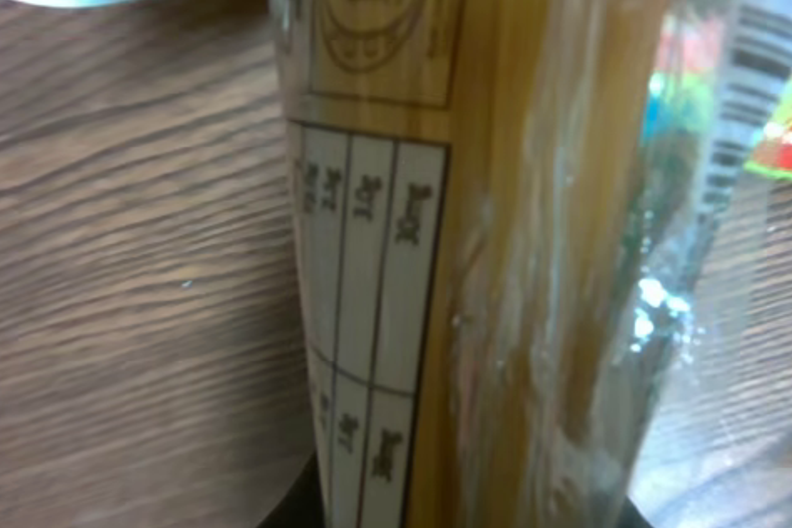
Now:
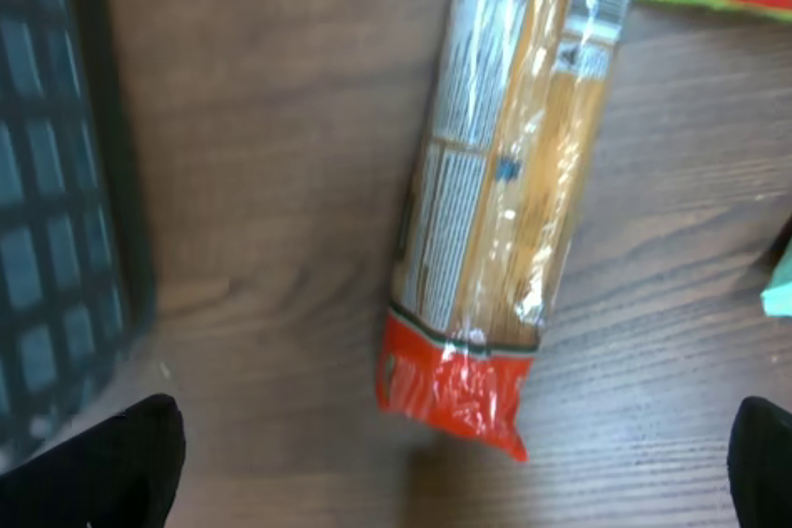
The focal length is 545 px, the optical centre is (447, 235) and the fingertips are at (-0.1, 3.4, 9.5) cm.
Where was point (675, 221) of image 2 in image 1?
[706, 466]
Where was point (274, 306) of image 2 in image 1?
out of view
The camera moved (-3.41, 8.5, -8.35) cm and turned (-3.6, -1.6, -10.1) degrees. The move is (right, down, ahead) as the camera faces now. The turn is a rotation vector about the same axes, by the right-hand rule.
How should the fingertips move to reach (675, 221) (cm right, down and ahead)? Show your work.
In image 1: (706, 466)
Lens distortion: small
With the camera's turn undone = (706, 466) rotated by (3.6, 1.6, 10.1) degrees = (676, 471)
Parallax in y = 471 - 221 = 250 px
Pixels from centre = 471 - 235 = 236 px
Depth = (focal length * move down - pixels from centre * move ahead) / parallax = (545 * 8.5 - 236 * (-8.35)) / 250 = (4632.5 - (-1970.6)) / 250 = 6603.1 / 250 = 26.4 cm
Right of the camera = (x - centre x) * depth / focal length = (675 - 447) * 26.4 / 545 = 11.0 cm
Down from the camera = (y - centre y) * depth / focal length = (221 - 235) * 26.4 / 545 = -0.7 cm
Offset = (right, down, depth) - fingertips = (11.0, -0.7, 26.4) - (-0.1, 3.4, 9.5) = (11.1, -4.1, 16.9) cm
Would closing now pinch that exact spot? no
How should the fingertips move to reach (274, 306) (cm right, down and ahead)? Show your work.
In image 1: out of view, so can't triangulate
Estimated depth ≈ 28.9 cm
Right of the camera = (x - centre x) * depth / focal length = (274 - 447) * 28.9 / 545 = -9.2 cm
Down from the camera = (y - centre y) * depth / focal length = (306 - 235) * 28.9 / 545 = 3.8 cm
Offset = (right, down, depth) - fingertips = (-9.2, 3.8, 28.9) - (-0.1, 3.4, 9.5) = (-9.1, 0.4, 19.4) cm
Would closing now pinch that exact spot? no
